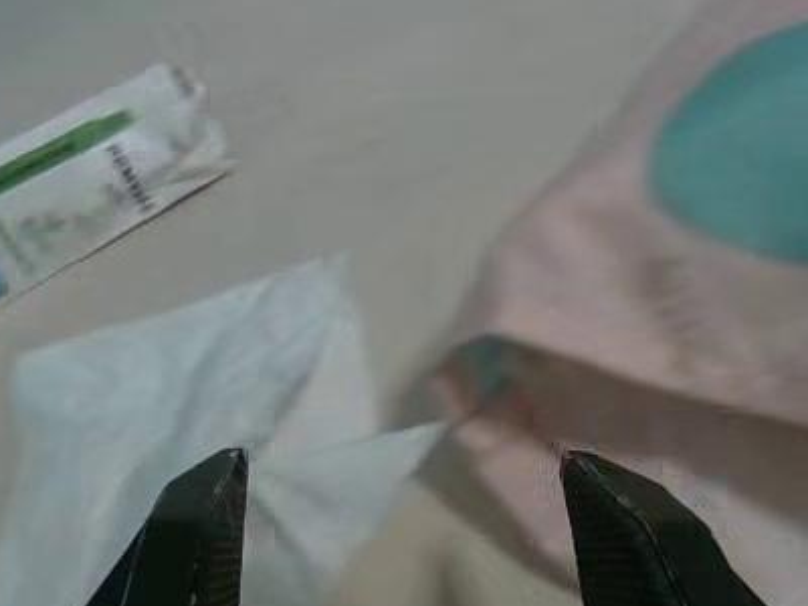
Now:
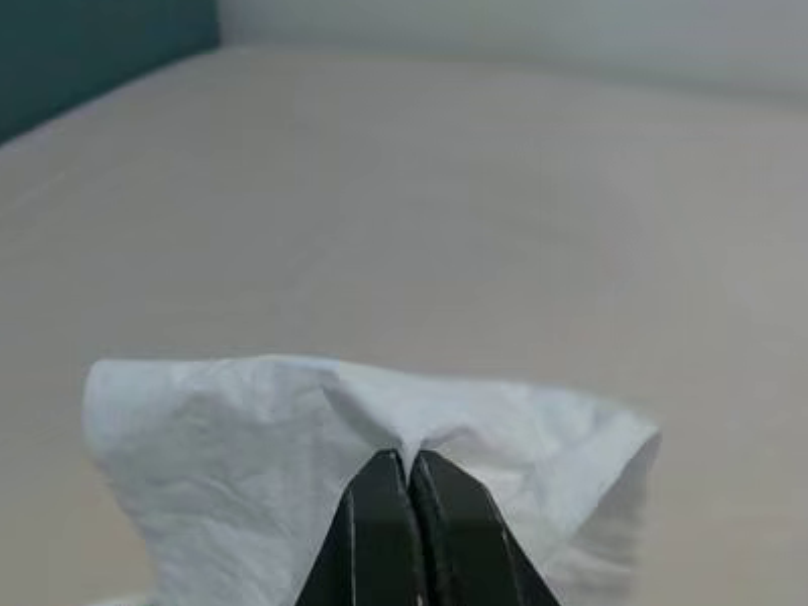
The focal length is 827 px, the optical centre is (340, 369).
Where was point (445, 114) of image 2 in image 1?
out of view
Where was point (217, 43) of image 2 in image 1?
out of view
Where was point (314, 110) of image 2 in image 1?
out of view
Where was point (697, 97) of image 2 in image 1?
out of view
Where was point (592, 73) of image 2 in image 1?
out of view
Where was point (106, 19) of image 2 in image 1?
out of view
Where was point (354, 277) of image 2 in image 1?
out of view
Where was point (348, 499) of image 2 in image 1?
on the gripper
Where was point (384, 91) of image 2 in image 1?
out of view
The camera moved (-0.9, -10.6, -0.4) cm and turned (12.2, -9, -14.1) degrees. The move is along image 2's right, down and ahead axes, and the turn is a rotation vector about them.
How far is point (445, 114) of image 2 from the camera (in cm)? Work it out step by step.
Match in image 1: out of view, so can't triangulate
Estimated depth ~ 77.4 cm
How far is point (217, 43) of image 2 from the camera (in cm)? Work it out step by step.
Match in image 1: out of view, so can't triangulate
Estimated depth ~ 95.2 cm
